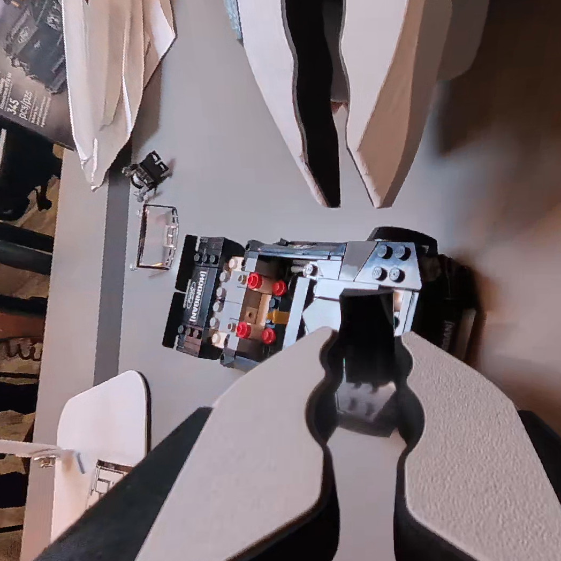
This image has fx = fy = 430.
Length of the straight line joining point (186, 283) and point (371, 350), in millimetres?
Roughly 152 millimetres in a straight line.
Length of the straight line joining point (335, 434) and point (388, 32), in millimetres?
Roughly 147 millimetres in a straight line.
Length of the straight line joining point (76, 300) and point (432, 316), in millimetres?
Roughly 418 millimetres in a straight line.
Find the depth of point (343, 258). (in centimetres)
Looks like 17.2 centimetres.
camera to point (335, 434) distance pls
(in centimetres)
18.6 centimetres from the camera.
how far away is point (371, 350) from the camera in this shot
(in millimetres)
About 132 millimetres from the camera.
